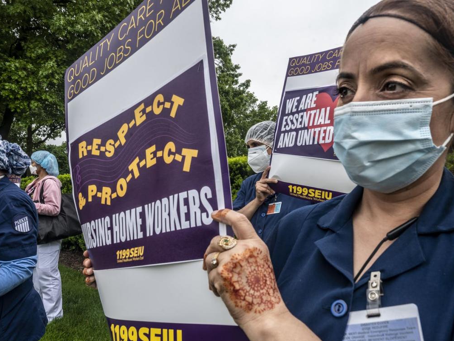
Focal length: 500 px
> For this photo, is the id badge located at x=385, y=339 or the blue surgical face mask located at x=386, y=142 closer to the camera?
The id badge.
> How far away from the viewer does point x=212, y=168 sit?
61.8 cm.
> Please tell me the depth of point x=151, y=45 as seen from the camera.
71.3 cm.
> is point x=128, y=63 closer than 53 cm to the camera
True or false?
False.
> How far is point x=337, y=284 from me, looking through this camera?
57.5 cm.
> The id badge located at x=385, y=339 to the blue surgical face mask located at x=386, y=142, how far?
23.5 cm.
